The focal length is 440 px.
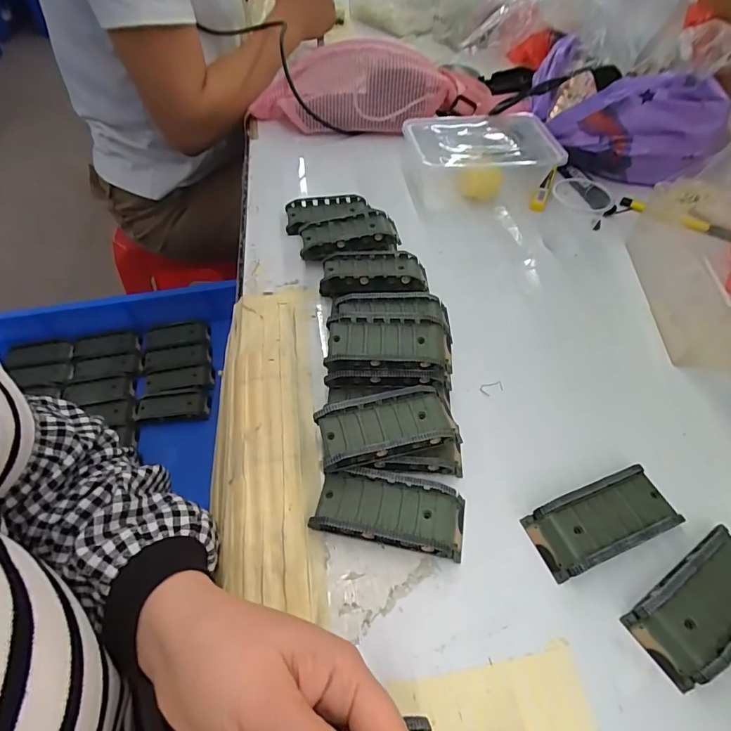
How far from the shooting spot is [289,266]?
451 millimetres

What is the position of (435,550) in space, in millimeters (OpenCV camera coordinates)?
(43, 113, 272)

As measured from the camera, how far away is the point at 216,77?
576 mm

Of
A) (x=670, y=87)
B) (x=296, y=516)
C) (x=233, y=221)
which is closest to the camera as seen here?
(x=296, y=516)

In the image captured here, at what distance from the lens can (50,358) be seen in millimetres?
677

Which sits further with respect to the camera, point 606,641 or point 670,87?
point 670,87

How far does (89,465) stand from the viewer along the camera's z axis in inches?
12.03

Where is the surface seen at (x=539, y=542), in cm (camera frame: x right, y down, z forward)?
(11.4, 11.6, 29.0)

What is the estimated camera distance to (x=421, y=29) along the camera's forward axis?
0.870 m

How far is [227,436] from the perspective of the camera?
334 mm

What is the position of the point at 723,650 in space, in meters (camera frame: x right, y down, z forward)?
(0.195, 0.156, 0.242)

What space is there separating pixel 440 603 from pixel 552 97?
581 mm

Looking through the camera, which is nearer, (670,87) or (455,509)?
(455,509)

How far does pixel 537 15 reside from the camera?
732 mm

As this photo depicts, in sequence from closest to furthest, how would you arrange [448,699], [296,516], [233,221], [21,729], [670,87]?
[21,729] → [448,699] → [296,516] → [670,87] → [233,221]

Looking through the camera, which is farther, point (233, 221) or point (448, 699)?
point (233, 221)

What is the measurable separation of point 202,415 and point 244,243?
26.2cm

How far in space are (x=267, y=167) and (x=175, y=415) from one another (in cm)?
38.0

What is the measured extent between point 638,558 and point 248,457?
10.61 inches

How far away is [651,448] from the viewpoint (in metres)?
0.337

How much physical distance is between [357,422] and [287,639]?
0.144 meters

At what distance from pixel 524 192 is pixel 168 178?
0.581 meters

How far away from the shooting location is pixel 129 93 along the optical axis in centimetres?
64.0
